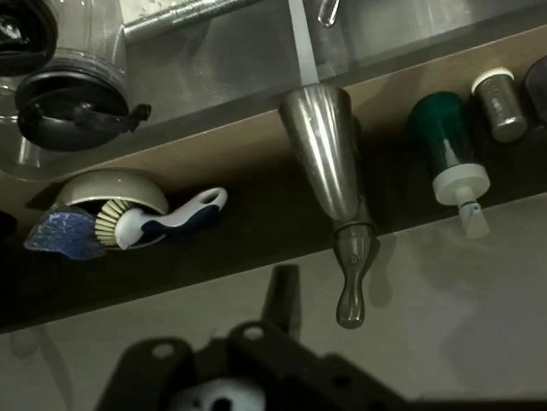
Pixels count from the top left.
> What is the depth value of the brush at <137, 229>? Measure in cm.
61.0 cm
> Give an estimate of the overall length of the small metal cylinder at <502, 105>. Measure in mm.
81 mm
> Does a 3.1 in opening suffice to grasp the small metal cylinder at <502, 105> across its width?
yes
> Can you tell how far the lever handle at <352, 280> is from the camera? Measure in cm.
48.2 cm
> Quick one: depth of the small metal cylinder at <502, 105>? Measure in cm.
54.8 cm
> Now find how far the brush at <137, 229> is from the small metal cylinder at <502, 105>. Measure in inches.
17.3 in
